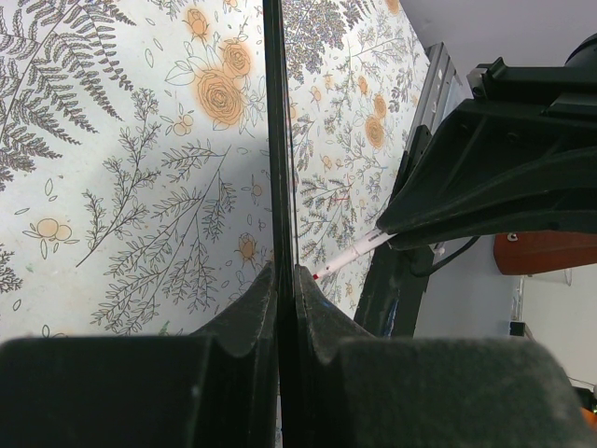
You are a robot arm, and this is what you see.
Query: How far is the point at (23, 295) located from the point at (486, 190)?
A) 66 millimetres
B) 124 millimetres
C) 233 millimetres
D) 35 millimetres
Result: C) 233 millimetres
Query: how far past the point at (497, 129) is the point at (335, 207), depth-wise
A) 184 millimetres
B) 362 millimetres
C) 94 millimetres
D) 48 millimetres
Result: A) 184 millimetres
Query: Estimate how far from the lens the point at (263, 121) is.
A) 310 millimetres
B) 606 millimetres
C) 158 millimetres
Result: A) 310 millimetres
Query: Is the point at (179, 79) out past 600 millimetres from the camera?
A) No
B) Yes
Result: A) No
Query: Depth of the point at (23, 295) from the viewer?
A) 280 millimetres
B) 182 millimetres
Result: B) 182 millimetres
